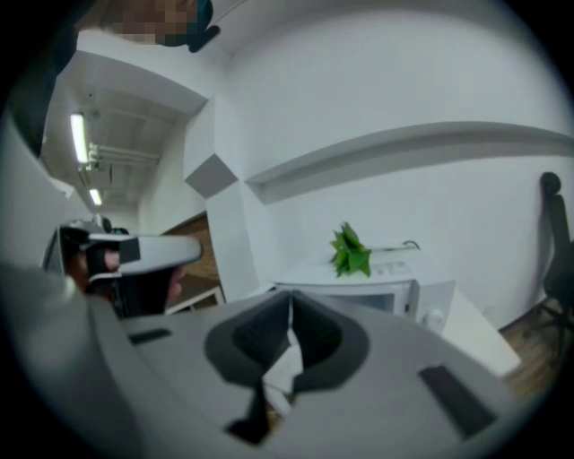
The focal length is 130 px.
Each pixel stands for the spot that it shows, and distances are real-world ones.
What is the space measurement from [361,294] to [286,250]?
24.44 inches

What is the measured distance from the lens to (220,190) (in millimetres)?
838

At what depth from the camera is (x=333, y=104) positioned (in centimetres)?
48.3

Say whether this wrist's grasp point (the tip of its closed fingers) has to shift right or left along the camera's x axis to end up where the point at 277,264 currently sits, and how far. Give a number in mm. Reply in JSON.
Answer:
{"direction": "left", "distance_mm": 66}

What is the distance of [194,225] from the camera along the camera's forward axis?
1418mm

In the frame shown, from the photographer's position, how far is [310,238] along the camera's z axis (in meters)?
0.766

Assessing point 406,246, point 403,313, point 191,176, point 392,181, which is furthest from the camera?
point 191,176

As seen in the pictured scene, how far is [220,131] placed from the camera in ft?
2.127

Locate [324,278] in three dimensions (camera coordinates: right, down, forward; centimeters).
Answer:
(8.9, 13.0, 31.9)

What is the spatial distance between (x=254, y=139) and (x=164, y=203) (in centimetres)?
188.5

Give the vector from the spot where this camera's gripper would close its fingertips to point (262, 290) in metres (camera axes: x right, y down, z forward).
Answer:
(-0.062, 0.115, 0.225)

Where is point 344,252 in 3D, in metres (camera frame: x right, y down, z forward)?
(0.156, 0.072, 0.354)

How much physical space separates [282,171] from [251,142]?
10.19 inches

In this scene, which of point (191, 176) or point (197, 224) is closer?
point (191, 176)

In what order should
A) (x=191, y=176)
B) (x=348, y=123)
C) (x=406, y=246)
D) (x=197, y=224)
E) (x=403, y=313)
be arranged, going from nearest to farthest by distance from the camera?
1. (x=403, y=313)
2. (x=406, y=246)
3. (x=348, y=123)
4. (x=191, y=176)
5. (x=197, y=224)

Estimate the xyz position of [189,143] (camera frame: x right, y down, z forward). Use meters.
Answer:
(-0.714, -0.597, 0.757)

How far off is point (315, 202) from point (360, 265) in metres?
0.498

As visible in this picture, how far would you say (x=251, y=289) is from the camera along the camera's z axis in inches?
30.35

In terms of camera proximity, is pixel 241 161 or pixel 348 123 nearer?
pixel 348 123

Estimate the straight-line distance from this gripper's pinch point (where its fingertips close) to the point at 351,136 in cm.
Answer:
62.1

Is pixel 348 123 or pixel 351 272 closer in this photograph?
pixel 351 272

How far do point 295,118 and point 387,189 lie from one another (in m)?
0.578

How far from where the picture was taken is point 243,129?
738 millimetres

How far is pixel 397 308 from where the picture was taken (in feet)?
0.723

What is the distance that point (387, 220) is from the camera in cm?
57.1

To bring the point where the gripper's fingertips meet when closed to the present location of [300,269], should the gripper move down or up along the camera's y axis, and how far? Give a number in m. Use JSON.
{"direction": "down", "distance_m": 0.086}

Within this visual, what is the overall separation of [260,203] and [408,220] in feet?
2.801
